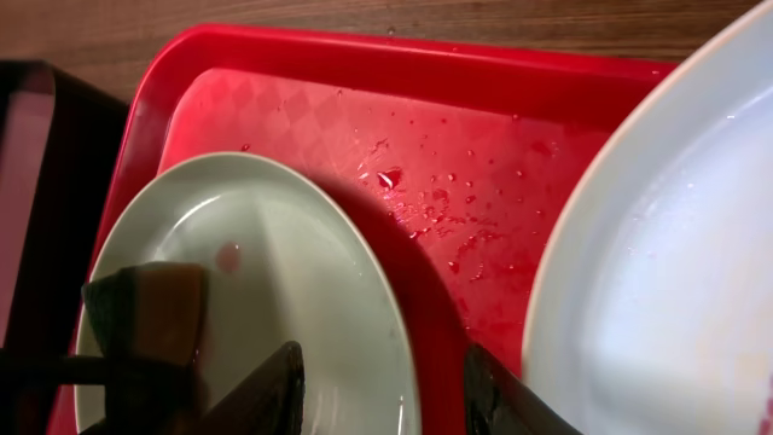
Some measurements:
Q: left shift needed to align gripper with the plate at x=232, y=215? Write 1 for yes and 0 for no.
A: 1
Q: What's the distance from my viewpoint to the plate at x=232, y=215? Tell me briefly.
A: Somewhere near 173 mm.
